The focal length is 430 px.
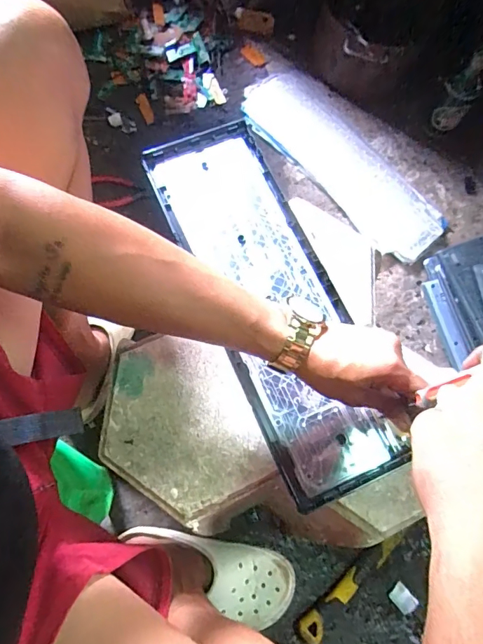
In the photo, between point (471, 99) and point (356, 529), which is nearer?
point (356, 529)

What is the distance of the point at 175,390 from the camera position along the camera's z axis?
461 mm

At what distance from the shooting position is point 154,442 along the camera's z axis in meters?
0.445

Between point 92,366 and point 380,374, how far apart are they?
1.390 feet

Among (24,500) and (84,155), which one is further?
(84,155)

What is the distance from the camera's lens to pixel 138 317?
0.340 m

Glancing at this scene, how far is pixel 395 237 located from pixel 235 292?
0.543 meters

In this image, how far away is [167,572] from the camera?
45.5 centimetres

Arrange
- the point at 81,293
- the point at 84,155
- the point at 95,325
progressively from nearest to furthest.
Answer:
the point at 81,293
the point at 84,155
the point at 95,325

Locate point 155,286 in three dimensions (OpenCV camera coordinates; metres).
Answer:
(-0.065, -0.027, 0.325)

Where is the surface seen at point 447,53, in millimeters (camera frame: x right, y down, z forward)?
(366, -476, 760)

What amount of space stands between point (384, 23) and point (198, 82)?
366mm

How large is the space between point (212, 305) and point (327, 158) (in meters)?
0.625

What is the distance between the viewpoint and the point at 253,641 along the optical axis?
35.1 cm

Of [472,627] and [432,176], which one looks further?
[432,176]

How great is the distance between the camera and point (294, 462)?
1.445 feet

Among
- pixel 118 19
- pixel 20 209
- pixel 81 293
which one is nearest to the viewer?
pixel 20 209

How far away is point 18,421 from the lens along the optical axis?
36.2 cm

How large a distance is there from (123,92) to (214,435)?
0.745 m

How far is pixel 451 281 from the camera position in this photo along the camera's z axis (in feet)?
2.215

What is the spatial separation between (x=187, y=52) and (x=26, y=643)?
0.967 m

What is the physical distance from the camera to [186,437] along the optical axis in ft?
1.470

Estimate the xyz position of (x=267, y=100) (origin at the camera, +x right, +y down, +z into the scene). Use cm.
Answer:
(5.3, -45.6, 88.1)
